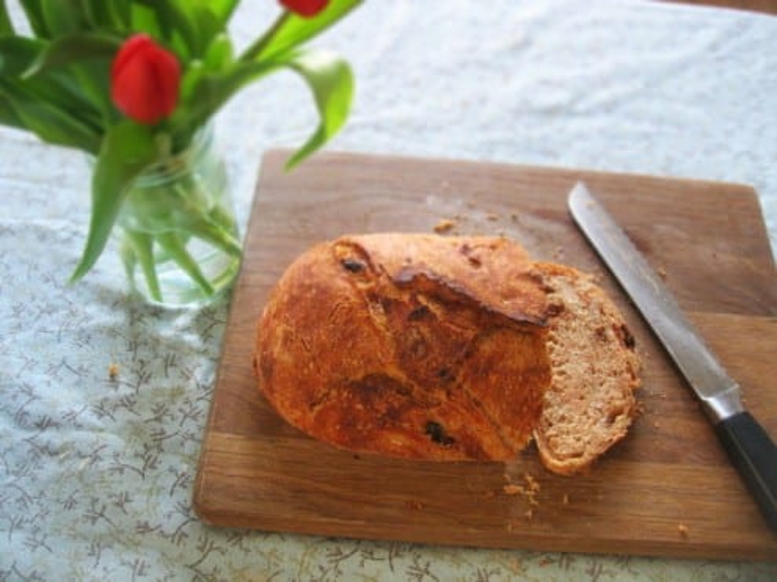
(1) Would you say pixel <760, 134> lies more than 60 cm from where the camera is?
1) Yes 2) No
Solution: 1)
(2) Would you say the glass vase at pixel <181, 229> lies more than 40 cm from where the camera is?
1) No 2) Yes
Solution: 2)
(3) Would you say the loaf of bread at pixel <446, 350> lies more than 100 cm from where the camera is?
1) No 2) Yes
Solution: 1)
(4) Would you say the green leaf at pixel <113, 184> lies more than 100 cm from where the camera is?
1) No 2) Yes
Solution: 1)
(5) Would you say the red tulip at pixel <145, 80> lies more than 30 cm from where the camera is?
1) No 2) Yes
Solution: 2)
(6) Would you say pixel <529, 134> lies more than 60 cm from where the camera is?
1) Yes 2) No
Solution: 1)
